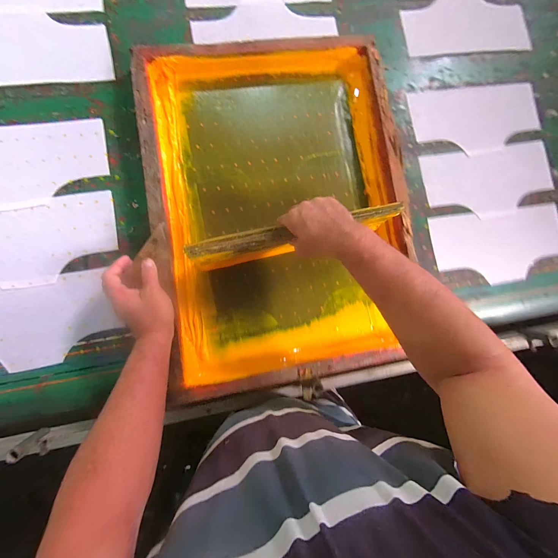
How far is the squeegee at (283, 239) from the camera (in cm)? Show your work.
Endpoints: (189, 258), (403, 210)
True size ≈ 41.5 cm
Size in the image = √((403 − 189)² + (258 − 210)²) = 219 px
Focal length ≈ 250 px
Distance = focal length × true size / size in the image = 250 × 41.5 / 219 = 47.4 cm
